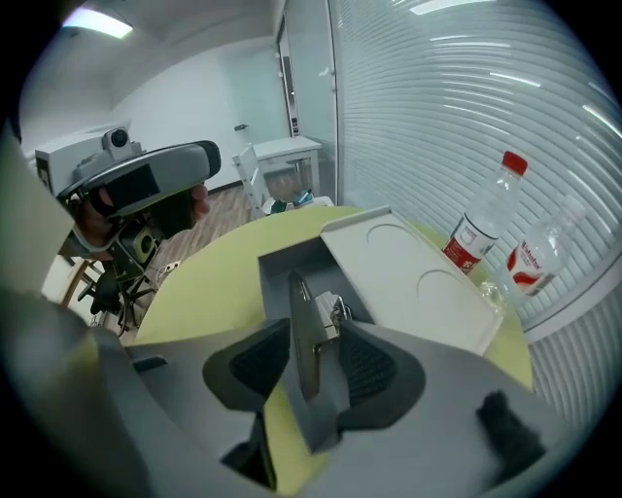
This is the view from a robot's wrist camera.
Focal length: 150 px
Q1. Could you estimate how far point [308, 169] is from the camera?
A1. 43.7 inches.

Q2. Give me the depth of the grey box seen at [283, 268].
A2. 9.8 inches.

Q3. How far away from the viewer does point [303, 257] sit?
A3. 9.8 inches.

Q4. Point [392, 212] is how far from the camera?
A4. 9.7 inches.

Q5. Depth reading at point [439, 225]?
A5. 14.8 inches.

